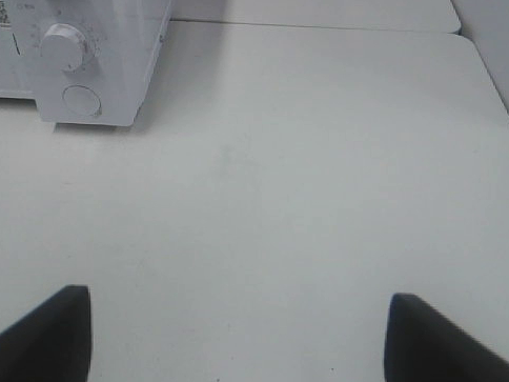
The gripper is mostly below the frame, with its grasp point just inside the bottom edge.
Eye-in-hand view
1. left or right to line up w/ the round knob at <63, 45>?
left
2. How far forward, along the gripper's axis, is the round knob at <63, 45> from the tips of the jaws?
approximately 37.1 cm
